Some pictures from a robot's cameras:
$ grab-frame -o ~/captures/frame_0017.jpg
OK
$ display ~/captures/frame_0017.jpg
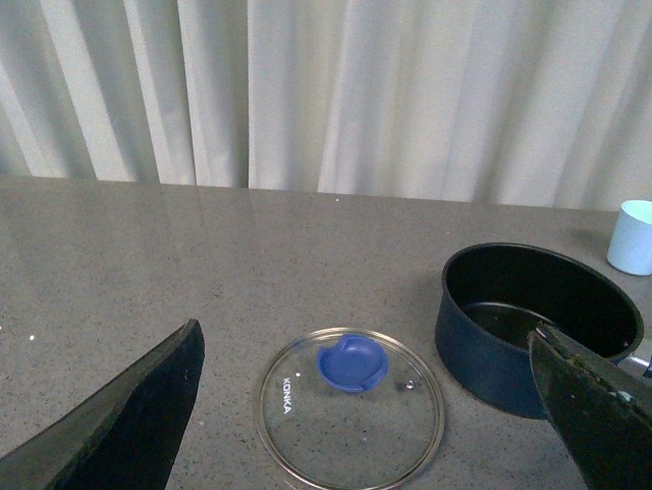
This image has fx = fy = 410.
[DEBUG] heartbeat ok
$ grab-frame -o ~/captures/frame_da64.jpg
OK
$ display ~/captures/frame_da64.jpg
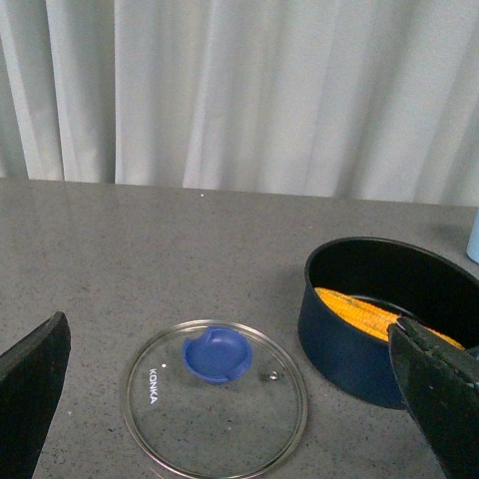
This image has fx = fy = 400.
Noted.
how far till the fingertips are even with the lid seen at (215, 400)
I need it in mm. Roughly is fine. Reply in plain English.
The lid seen at (215, 400): 159 mm.
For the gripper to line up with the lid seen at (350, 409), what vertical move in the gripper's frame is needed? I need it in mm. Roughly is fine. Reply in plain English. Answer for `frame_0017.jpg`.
I'd say 226 mm down.
